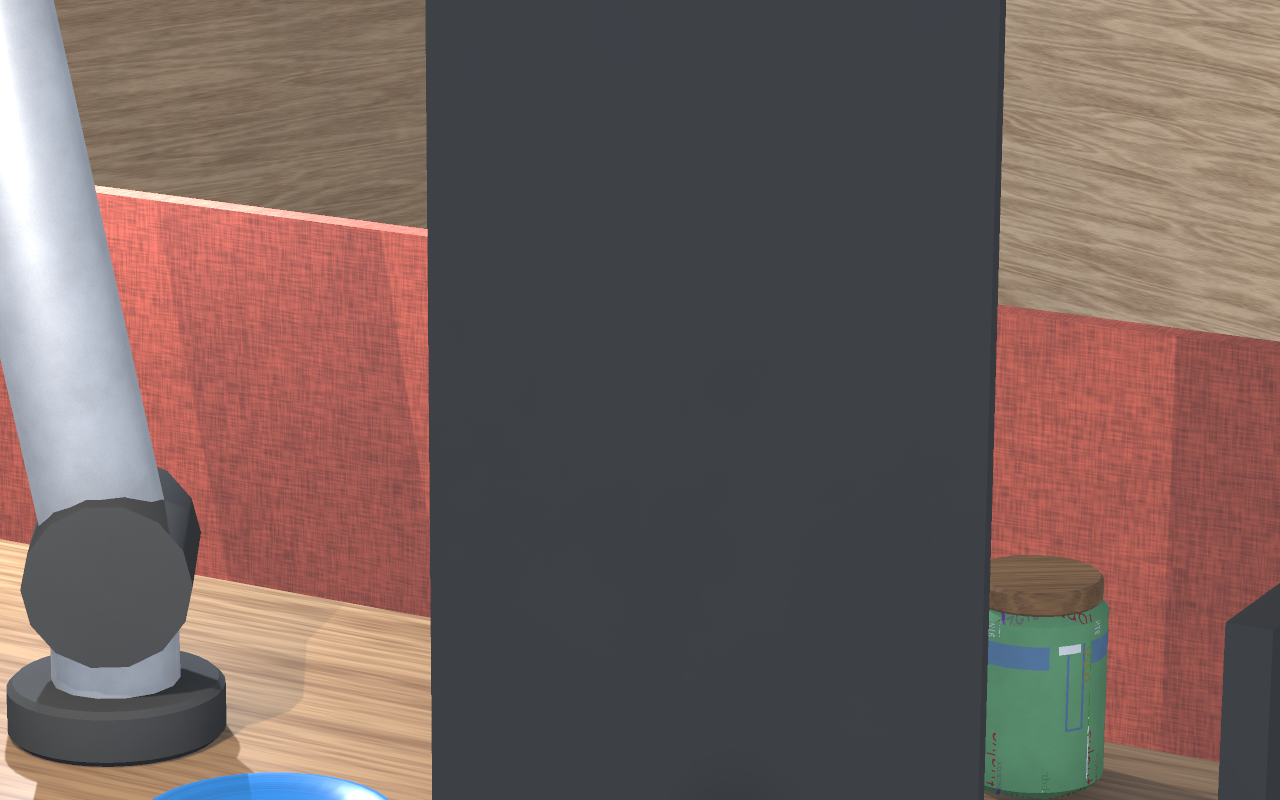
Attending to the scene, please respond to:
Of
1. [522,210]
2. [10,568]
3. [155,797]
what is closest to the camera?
[522,210]

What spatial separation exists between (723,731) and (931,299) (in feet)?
0.816

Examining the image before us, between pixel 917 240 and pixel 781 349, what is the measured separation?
87 mm

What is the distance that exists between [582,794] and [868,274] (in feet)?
1.013

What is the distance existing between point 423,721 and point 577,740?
1.594ft

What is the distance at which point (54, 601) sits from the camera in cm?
251.1

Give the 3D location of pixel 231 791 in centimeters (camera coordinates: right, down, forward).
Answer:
(-23.9, 22.9, 245.4)

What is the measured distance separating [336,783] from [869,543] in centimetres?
47.9

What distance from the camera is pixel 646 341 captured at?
2.085m

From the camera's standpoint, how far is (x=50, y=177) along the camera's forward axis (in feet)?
8.089

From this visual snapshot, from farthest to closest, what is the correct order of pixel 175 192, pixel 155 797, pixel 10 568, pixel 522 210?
pixel 175 192, pixel 10 568, pixel 155 797, pixel 522 210

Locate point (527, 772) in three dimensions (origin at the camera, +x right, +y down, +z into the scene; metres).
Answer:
(-0.057, 0.190, 2.145)

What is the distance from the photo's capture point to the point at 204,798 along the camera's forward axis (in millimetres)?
2443

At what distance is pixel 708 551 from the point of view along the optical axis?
2.112 m

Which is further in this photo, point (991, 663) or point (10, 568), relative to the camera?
point (10, 568)

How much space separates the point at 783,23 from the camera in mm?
2042

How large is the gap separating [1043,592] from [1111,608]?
1.106 feet

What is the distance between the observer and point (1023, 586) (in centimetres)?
246.4

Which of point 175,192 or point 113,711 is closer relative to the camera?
point 113,711

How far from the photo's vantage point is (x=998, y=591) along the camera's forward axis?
96.86 inches

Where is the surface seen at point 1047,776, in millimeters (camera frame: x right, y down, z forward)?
(240, 222, 2477)

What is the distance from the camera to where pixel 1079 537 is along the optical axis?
9.121ft
